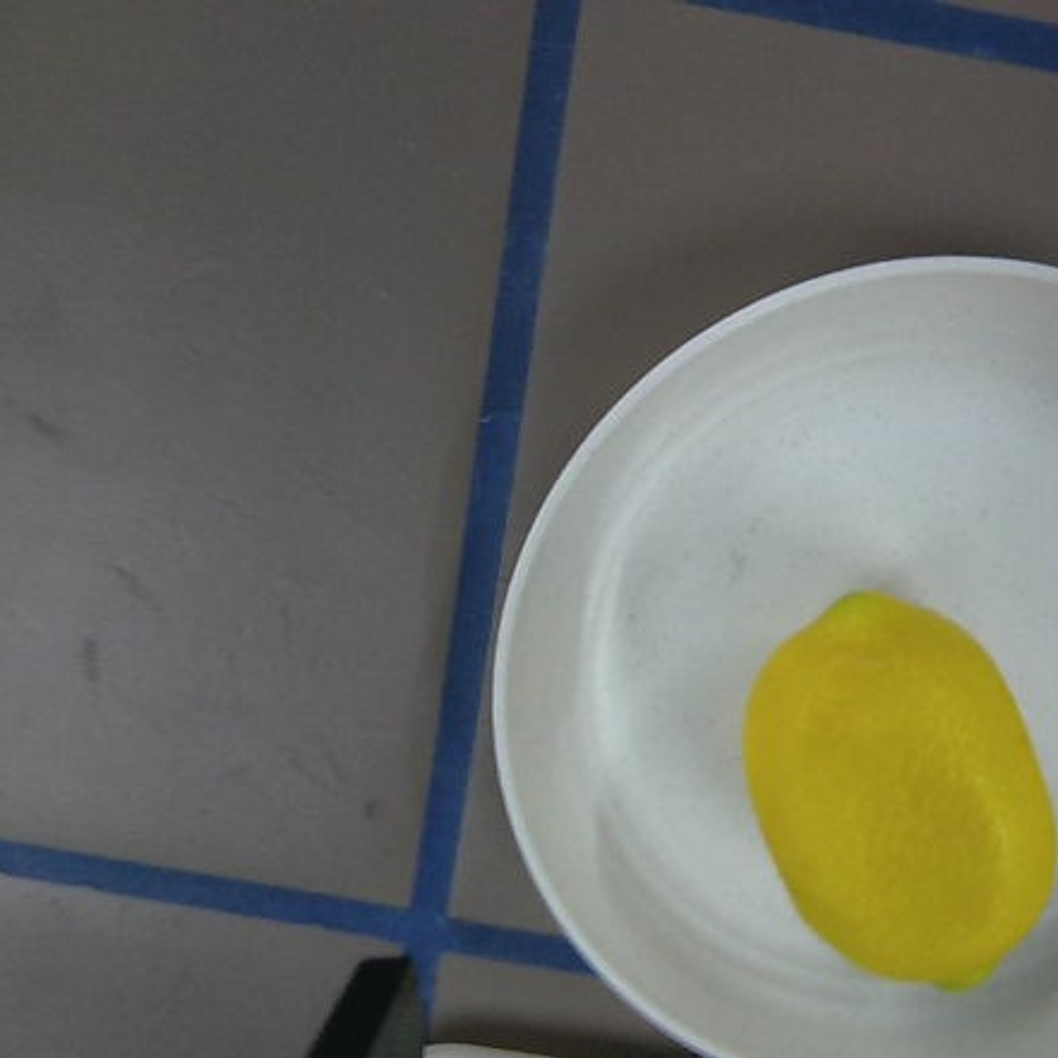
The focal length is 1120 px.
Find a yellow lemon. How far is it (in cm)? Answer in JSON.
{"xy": [891, 766], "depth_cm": 22.0}
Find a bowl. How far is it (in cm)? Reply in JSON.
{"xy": [992, 442], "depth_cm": 26.3}
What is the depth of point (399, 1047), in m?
0.135
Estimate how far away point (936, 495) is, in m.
0.266
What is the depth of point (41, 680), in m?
0.281
